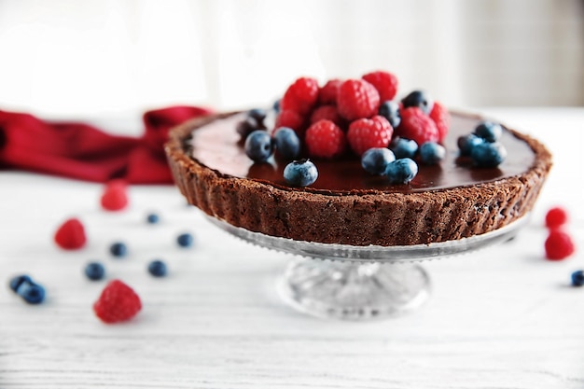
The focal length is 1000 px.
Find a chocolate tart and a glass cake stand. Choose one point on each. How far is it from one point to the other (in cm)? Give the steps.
Chocolate tart: pixel (355, 188), depth ≈ 47.4 cm
Glass cake stand: pixel (362, 272), depth ≈ 55.9 cm
Difference across the image ≈ 4.7 cm
Depth difference = 55.9 - 47.4 = 8.5 cm
Distance = √(difference across the image² + depth difference²) = √(4.7² + 8.5²) = 9.7 cm
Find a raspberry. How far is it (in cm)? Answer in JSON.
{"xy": [117, 303], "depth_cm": 50.9}
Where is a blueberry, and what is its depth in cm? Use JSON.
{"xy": [300, 173], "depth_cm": 47.2}
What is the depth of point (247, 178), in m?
0.487
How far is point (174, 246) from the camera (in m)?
0.608
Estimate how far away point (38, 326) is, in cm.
51.1
